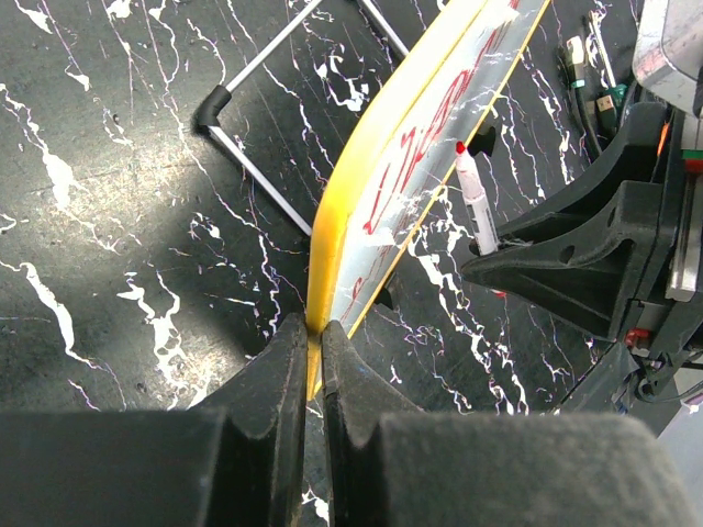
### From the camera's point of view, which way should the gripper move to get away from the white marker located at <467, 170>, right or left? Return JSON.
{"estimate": "left"}

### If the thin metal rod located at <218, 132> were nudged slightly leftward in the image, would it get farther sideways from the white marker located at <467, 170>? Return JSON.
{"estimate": "yes"}

